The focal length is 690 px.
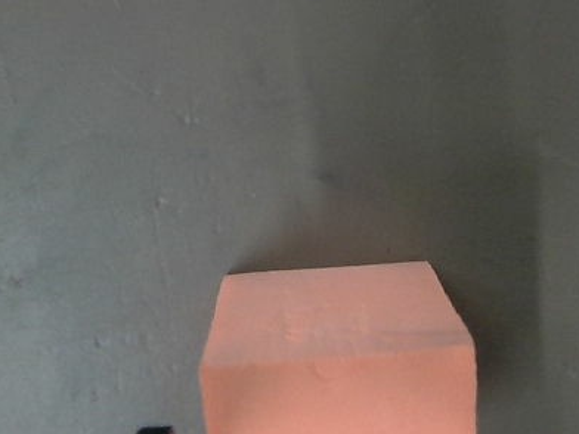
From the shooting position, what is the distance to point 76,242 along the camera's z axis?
206 millimetres

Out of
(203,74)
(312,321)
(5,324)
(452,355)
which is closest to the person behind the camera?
(452,355)

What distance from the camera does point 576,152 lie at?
197 mm

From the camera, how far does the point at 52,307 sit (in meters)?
0.212

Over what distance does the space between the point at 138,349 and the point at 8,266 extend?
0.046 m

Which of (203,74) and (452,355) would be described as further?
(203,74)

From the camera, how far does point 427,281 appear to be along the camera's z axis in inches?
7.45

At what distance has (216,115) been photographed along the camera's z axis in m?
0.196

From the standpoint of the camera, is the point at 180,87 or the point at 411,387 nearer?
the point at 411,387

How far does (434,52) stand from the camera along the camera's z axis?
0.190 metres

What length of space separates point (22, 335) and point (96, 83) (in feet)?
0.265

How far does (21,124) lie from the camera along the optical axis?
198 mm

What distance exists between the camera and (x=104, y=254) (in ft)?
0.680

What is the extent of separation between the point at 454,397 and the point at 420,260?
0.200ft

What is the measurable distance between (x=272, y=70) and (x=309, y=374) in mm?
87

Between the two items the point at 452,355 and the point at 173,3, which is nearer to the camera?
the point at 452,355

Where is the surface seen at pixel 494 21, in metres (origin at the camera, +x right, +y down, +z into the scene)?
(0.057, -0.055, 0.187)

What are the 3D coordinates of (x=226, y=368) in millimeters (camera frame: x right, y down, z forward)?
(-13, 33, 151)

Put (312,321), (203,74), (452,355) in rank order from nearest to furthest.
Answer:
(452,355) < (312,321) < (203,74)

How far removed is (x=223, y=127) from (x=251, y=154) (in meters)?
0.011

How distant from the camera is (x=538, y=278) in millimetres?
207

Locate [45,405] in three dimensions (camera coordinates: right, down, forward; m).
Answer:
(-0.076, 0.059, 0.220)
